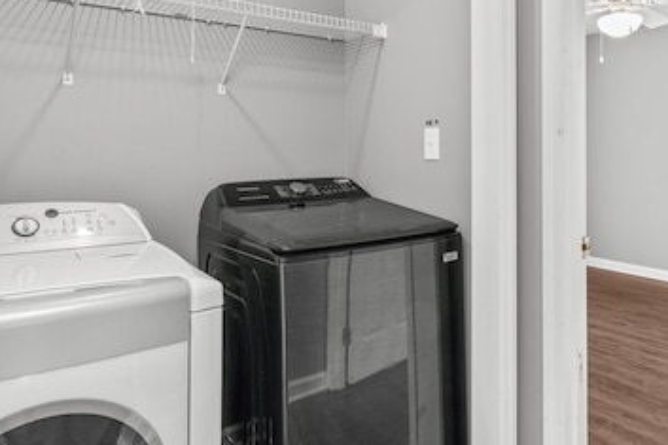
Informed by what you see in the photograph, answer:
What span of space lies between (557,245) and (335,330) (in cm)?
68

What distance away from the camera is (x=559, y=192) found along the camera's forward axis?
4.97ft

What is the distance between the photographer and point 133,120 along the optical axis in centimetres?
202

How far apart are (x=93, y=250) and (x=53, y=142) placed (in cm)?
54

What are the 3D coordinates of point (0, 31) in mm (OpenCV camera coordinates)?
(-1074, -627, 1769)

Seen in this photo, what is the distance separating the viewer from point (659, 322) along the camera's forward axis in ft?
12.4

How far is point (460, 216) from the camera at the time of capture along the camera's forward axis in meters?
1.83

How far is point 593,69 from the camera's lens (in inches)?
207

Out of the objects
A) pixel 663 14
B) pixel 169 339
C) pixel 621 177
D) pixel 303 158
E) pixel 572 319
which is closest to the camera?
pixel 169 339

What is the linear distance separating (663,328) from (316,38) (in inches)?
122

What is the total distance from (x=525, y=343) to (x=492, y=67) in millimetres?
852

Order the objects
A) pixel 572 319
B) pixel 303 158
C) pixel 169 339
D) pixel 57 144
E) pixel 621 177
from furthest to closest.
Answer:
pixel 621 177
pixel 303 158
pixel 57 144
pixel 572 319
pixel 169 339

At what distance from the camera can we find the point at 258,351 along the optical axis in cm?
160

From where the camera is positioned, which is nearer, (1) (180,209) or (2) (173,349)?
(2) (173,349)

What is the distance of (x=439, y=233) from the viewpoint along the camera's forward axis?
1754mm

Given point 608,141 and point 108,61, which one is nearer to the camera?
point 108,61

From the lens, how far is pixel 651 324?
12.3ft

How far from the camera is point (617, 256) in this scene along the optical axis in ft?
17.4

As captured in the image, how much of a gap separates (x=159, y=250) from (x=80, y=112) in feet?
2.26

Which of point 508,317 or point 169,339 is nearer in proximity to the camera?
point 169,339

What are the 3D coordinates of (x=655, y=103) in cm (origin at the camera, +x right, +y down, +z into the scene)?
(302, -111, 473)

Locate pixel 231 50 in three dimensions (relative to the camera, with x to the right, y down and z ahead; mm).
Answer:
(-404, -695, 2125)

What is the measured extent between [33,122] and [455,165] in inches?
56.2
